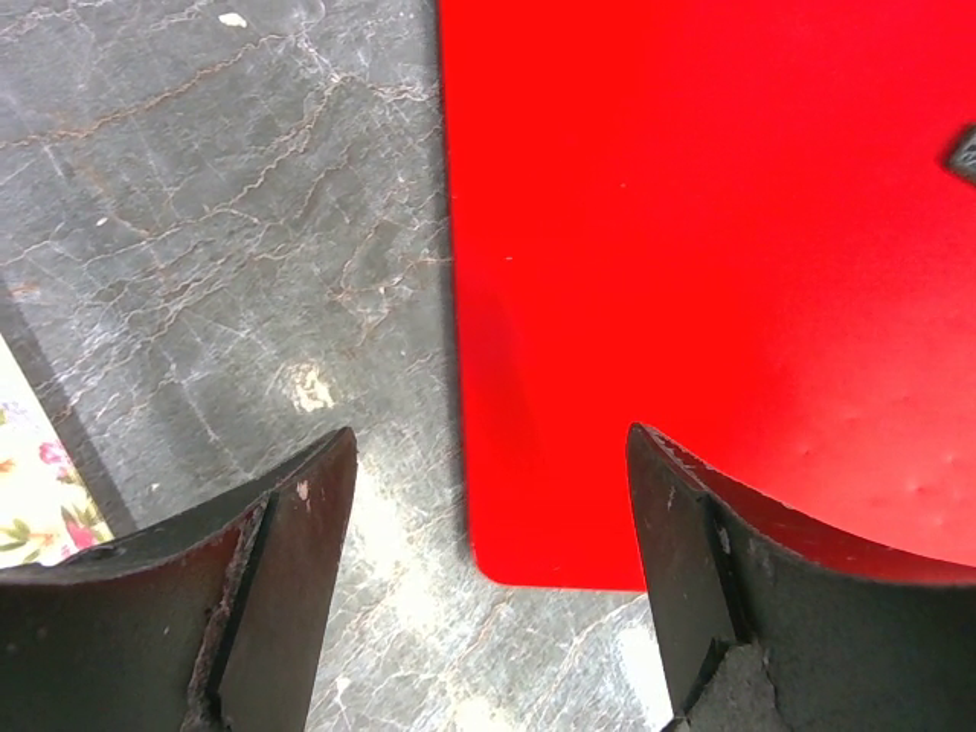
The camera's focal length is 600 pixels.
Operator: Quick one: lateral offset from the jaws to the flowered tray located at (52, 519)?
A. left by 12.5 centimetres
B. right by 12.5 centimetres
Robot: A
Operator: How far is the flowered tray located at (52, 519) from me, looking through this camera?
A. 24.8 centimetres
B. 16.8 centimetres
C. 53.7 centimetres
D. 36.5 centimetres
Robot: B
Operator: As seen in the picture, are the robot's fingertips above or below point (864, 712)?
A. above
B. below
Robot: A
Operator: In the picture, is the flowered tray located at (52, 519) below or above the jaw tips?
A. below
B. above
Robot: A
